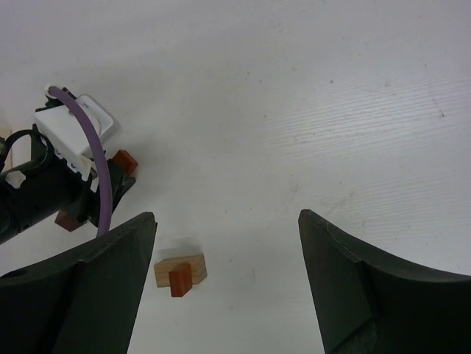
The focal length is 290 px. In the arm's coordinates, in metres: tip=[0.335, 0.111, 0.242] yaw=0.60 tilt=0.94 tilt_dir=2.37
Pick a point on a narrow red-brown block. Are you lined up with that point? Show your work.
Narrow red-brown block: at (180, 276)
Spot straight below the gripper: (279, 201)
Error right in the image ~ -0.108 m
Error up in the image ~ -0.082 m
Image right, in the arm's axes = (cos(yaw), sin(yaw)) = (cos(0.60), sin(0.60)) = (0.825, 0.565)
Image up, in the arm's axes = (-sin(yaw), cos(yaw)) = (-0.565, 0.825)
Move = error right * image right + error up * image up = -0.108 * (0.825, 0.565) + (-0.082) * (-0.565, 0.825) = (-0.043, -0.129) m
New position = tip + move = (0.335, 0.111) + (-0.043, -0.129) = (0.292, -0.018) m
Length of the move = sqrt((-0.043)**2 + (-0.129)**2) = 0.136 m
Lined up (within 0.02 m)? 0.136 >= 0.02, so no
